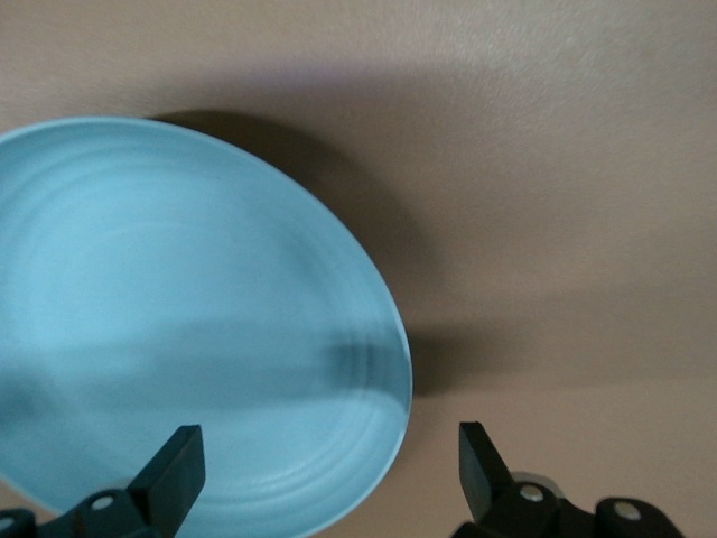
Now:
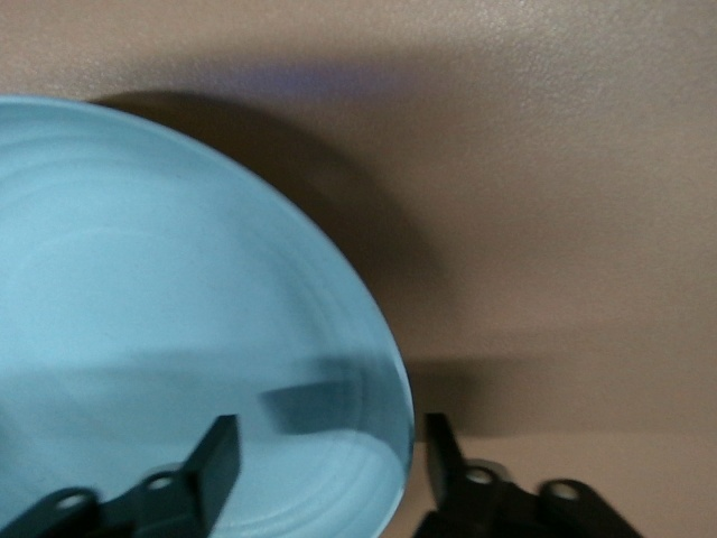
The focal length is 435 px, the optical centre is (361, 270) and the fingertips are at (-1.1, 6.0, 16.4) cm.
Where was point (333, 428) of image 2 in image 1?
[342, 389]
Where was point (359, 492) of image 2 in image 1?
[364, 442]
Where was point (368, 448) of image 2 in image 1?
[373, 405]
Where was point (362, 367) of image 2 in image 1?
[368, 336]
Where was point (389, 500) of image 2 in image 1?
[390, 447]
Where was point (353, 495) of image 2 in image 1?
[359, 446]
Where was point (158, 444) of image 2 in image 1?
[187, 409]
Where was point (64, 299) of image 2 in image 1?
[113, 285]
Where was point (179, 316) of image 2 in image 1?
[212, 296]
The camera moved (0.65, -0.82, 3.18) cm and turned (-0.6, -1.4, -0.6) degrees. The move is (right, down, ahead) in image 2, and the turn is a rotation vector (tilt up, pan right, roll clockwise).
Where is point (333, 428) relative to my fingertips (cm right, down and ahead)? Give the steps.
In image 1: (342, 389)
Lens distortion: small
Corrected for the turn = (342, 389) rotated by (0.6, 1.4, 0.6) degrees = (351, 384)
Shift in y = 384 - 428 = -44 px
Pixels from centre = 384 - 270 = 114 px
Depth = (focal length · move down - pixels from centre · move ahead) / shift = (435 · (-0.82) - 114 · 3.18) / (-44) = (-356.7 - 362.52) / (-44) = -719.22 / (-44) = 16.3 cm
Right of the camera = (x - centre x) · depth / focal length = (333 - 361) · 16.3 / 435 = -1.0 cm
Down from the camera = (y - centre y) · depth / focal length = (428 - 270) · 16.3 / 435 = 5.9 cm
Offset = (right, down, depth) - fingertips = (-1.0, 5.9, 16.3) - (-1.1, 6.0, 16.4) = (0.1, -0.1, -0.1) cm
Is that point where the fingertips would close? yes
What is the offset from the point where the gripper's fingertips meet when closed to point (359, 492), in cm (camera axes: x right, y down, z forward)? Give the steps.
In image 1: (364, 442)
Lens distortion: small
Corrected for the turn = (364, 442) rotated by (0.6, 1.4, 0.6) degrees = (373, 437)
Shift in y = 437 - 492 = -55 px
Pixels from centre = 437 - 270 = 167 px
Depth = (focal length · move down - pixels from centre · move ahead) / shift = (435 · (-0.82) - 167 · 3.18) / (-55) = (-356.7 - 531.06) / (-55) = -887.76 / (-55) = 16.1 cm
Right of the camera = (x - centre x) · depth / focal length = (359 - 361) · 16.1 / 435 = -0.1 cm
Down from the camera = (y - centre y) · depth / focal length = (492 - 270) · 16.1 / 435 = 8.2 cm
Offset = (right, down, depth) - fingertips = (-0.1, 8.2, 16.1) - (-1.1, 6.0, 16.4) = (1.0, 2.2, -0.3) cm
Is that point where the fingertips would close? no
